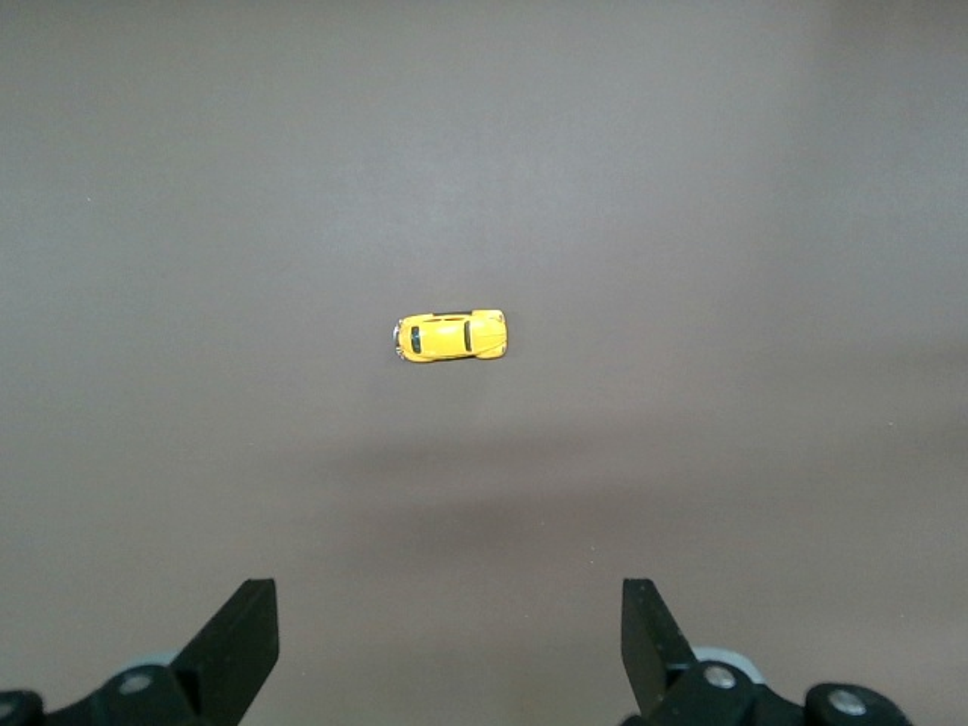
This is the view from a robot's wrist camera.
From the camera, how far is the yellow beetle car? 56.8cm
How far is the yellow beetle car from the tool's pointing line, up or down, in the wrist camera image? 6.1cm up
